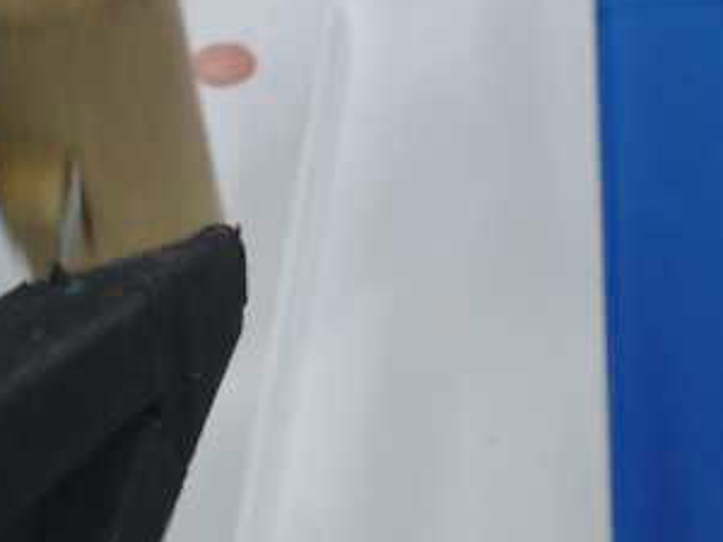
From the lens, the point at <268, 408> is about 385 mm away.
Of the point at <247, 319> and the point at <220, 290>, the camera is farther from the point at <247, 319>.
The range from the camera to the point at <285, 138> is 437 mm.
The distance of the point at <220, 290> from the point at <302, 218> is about 266 mm.
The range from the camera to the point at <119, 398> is 133 mm.
